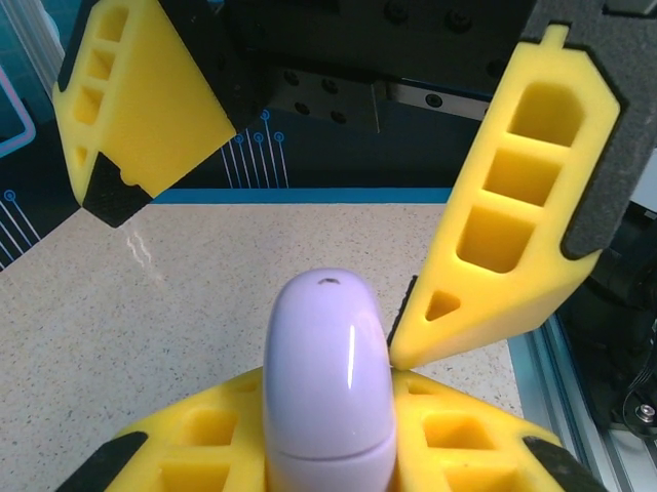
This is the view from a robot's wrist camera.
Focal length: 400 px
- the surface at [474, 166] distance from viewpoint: 6.9cm
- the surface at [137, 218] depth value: 68.2cm
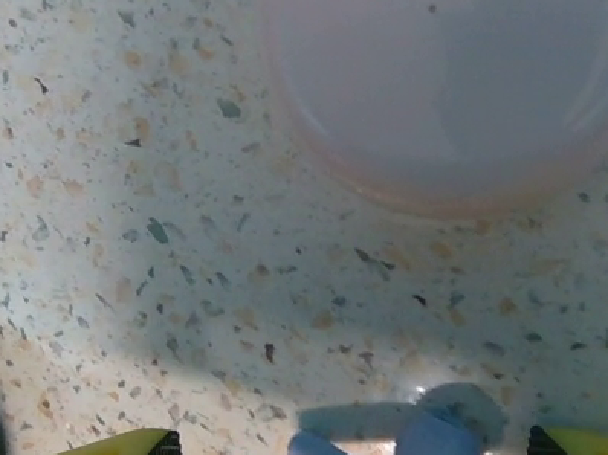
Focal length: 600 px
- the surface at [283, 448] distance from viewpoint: 10.9cm
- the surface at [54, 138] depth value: 11.4cm
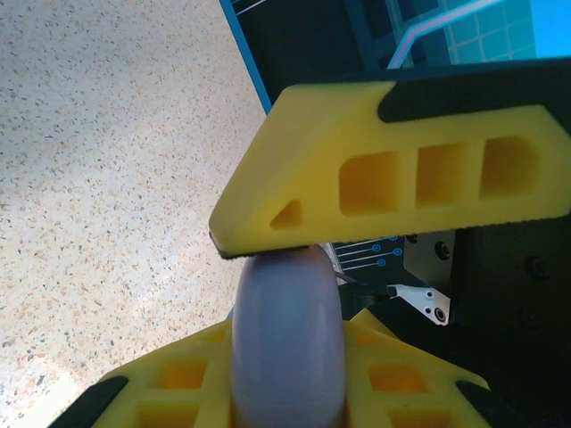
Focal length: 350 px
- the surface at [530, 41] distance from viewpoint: 50.1cm
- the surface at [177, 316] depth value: 30.3cm
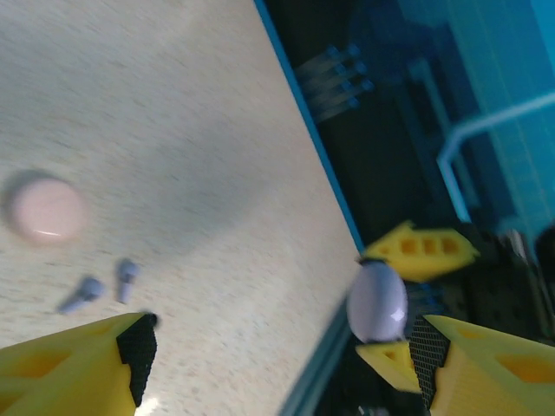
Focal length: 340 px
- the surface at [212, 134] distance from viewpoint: 43.8cm
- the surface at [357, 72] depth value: 67.9cm
